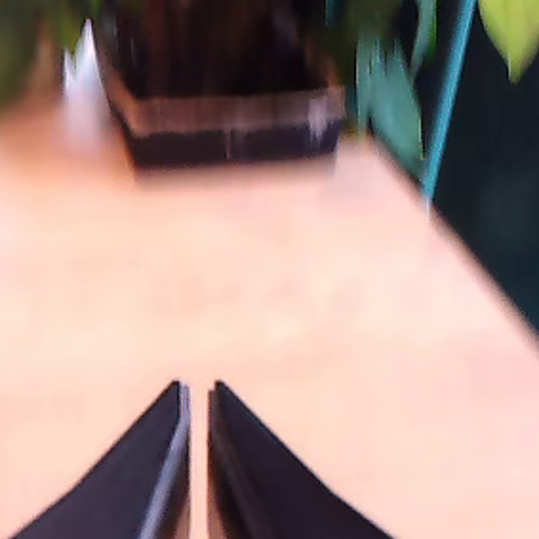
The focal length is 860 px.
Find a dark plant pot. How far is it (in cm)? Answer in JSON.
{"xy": [296, 124], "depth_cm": 46.3}
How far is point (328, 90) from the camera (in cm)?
49.2
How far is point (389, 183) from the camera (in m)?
0.48
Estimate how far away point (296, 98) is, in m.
0.47
